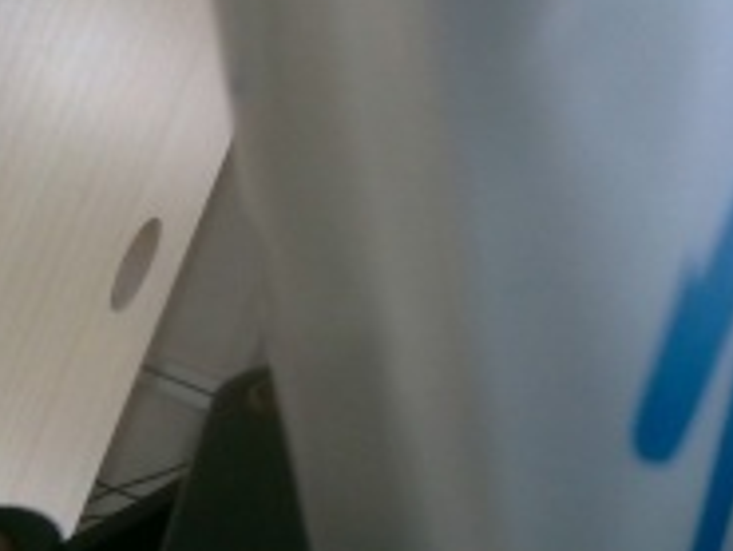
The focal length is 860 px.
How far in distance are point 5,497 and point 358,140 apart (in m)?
0.376

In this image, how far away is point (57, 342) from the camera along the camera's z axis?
1.203 feet

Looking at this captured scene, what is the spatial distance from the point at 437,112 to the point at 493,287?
0.034 ft

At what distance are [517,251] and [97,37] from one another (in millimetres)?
269

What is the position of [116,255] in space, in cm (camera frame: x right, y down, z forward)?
(-11.0, -1.0, 39.6)

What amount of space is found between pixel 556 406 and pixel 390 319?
1.2cm

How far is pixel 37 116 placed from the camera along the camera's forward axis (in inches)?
10.56

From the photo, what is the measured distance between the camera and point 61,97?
0.914 feet

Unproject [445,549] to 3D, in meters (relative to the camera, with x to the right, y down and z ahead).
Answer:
(0.005, 0.017, 0.054)

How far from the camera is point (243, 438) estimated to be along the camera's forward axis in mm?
75

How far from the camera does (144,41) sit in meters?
0.326

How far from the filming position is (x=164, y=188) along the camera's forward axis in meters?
0.424

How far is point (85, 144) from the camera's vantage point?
12.27 inches

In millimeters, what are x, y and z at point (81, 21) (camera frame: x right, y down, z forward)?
(-89, -80, 272)

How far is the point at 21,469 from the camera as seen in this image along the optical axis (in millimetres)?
386

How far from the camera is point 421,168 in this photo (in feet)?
0.150
